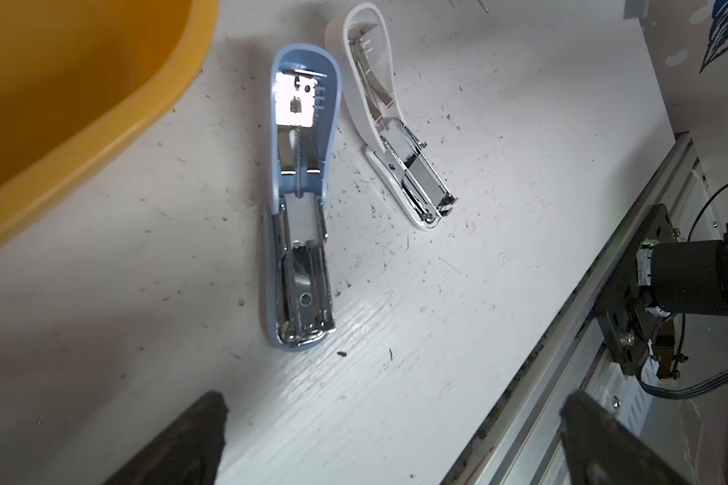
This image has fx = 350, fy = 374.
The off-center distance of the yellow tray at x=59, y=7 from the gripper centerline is 110 millimeters to the left.
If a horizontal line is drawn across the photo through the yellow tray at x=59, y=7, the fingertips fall below it.
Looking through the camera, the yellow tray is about 117 millimeters away.
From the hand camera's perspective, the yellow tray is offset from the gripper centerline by 92 millimeters up.
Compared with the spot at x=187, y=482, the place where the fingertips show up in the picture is higher.
